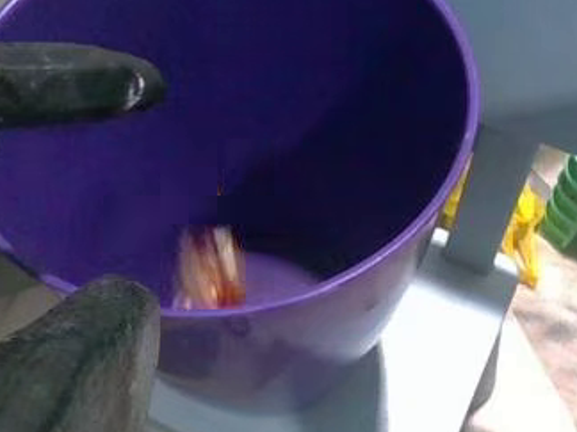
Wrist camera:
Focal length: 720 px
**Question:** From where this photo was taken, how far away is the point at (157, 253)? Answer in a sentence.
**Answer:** The photo places the point at (157, 253) at a depth of 0.602m.

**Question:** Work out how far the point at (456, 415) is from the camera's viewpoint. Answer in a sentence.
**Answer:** The camera sees the point at (456, 415) at a depth of 0.606m.

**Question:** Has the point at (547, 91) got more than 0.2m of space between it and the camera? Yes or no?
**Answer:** Yes

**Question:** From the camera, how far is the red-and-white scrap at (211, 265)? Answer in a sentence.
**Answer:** Looking through the camera, the red-and-white scrap at (211, 265) is about 0.549m away.

